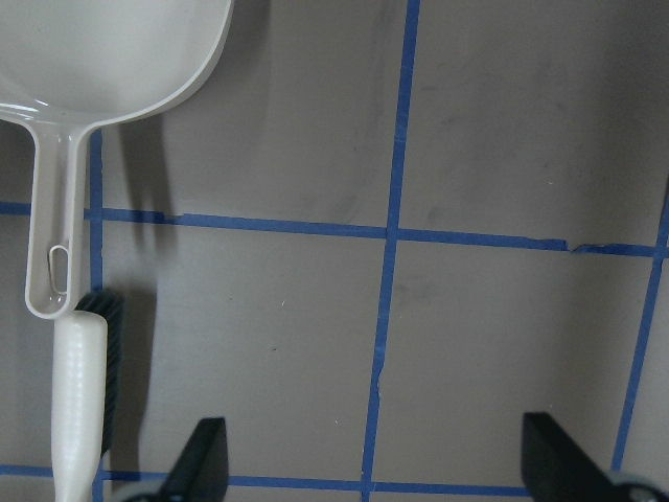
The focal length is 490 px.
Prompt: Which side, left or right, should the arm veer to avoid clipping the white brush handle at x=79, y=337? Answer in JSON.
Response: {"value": "right"}

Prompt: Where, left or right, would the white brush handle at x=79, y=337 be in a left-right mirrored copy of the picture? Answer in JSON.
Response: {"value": "right"}

